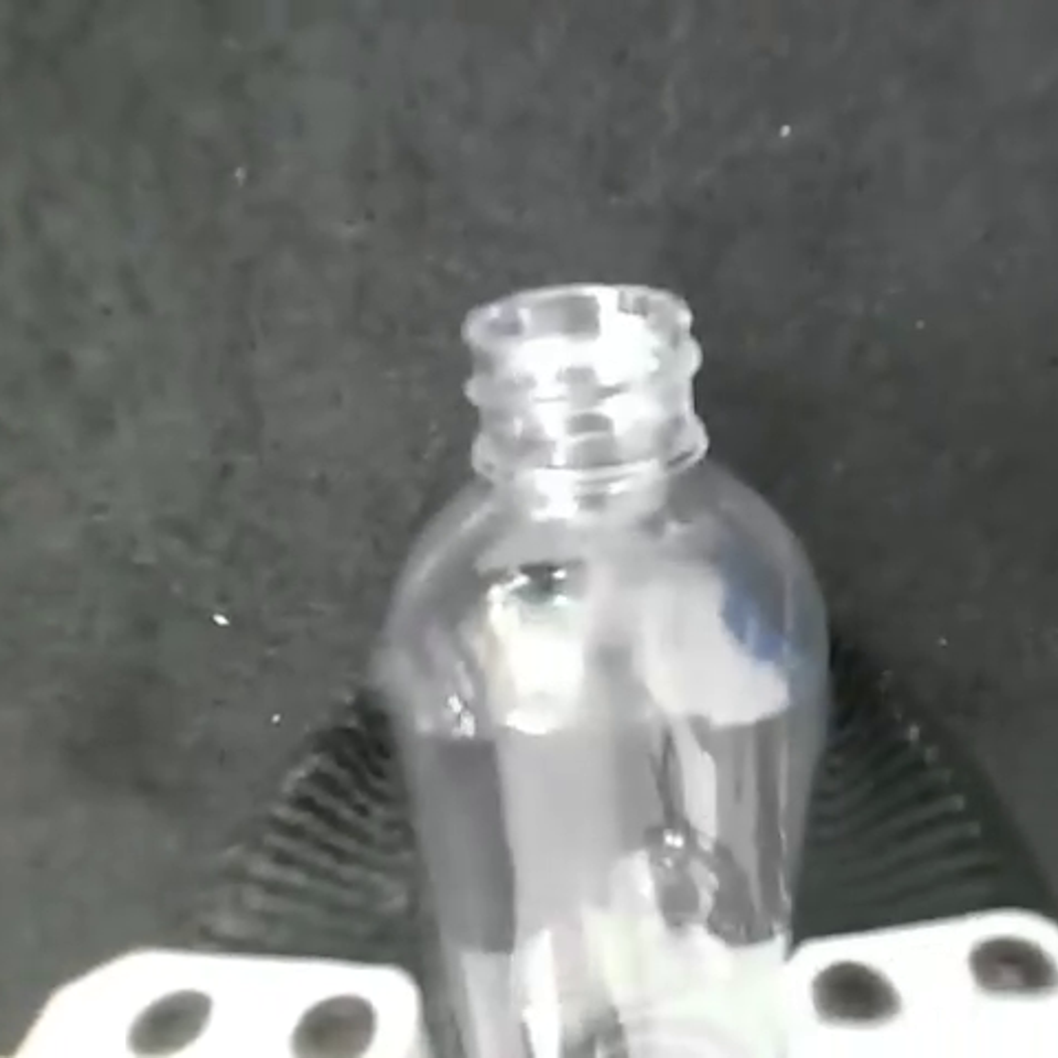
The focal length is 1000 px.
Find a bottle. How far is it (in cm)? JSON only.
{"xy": [605, 649], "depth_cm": 10.0}
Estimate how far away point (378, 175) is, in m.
0.100
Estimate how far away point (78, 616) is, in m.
0.120
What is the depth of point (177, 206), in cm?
10.1
